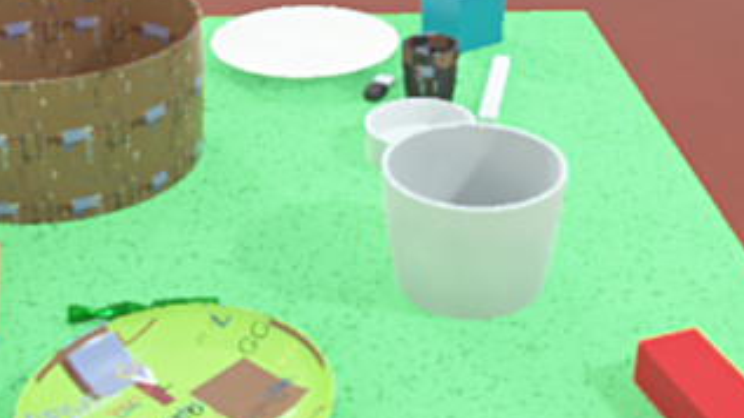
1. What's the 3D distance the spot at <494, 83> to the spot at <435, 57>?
8 centimeters.
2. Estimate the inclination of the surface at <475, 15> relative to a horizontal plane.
90°.
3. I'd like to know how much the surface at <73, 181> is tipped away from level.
86°.
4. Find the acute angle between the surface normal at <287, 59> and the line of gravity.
0°.
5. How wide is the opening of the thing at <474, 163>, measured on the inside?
10 centimeters.
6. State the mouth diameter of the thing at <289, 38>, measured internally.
17 centimeters.
